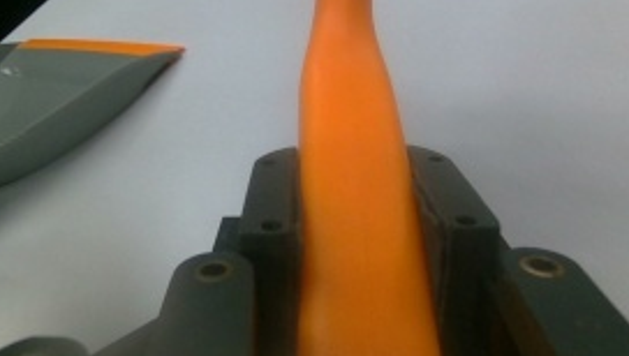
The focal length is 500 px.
### what depth is the spot at pixel [181, 250] at
7.7 in.

### Next: the spot at pixel [616, 253] or the spot at pixel [276, 290], which is closer to the camera?
The spot at pixel [276, 290].

### Is the spot at pixel [287, 116] at a shallower depth than the spot at pixel [331, 56]? (yes/no)
No.

